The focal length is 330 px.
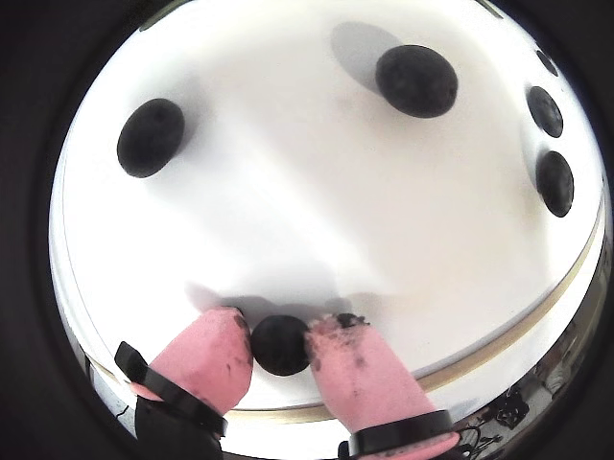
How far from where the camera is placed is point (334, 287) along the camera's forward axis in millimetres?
120

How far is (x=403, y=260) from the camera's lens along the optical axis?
12.0 centimetres

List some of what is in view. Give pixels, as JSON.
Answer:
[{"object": "white sheet", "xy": [287, 211]}]

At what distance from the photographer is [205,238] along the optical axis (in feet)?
0.40

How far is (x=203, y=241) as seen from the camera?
122 mm

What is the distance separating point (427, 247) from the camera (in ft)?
0.40

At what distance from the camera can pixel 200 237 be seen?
0.399 ft

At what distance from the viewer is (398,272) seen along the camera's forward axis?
120mm

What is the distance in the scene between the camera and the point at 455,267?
12.0cm
